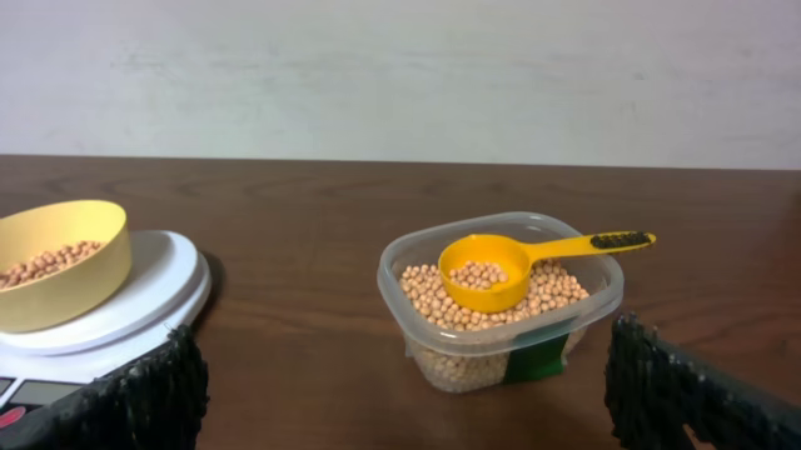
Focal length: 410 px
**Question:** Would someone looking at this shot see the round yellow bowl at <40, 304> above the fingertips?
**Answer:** Yes.

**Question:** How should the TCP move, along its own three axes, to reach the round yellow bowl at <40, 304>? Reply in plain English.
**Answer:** You'd move 9.0 inches left, 3.3 inches down and 5.5 inches forward.

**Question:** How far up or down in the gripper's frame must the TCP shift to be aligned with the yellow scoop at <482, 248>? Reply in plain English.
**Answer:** The TCP, moving up or down in the gripper frame to center on the yellow scoop at <482, 248>, needs to go 2.9 inches down.

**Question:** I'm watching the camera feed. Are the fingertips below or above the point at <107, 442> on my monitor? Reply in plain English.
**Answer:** In the image, the fingertips are above the point at <107, 442>.

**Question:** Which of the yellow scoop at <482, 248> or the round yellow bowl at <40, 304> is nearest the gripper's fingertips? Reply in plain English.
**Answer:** Go with the yellow scoop.

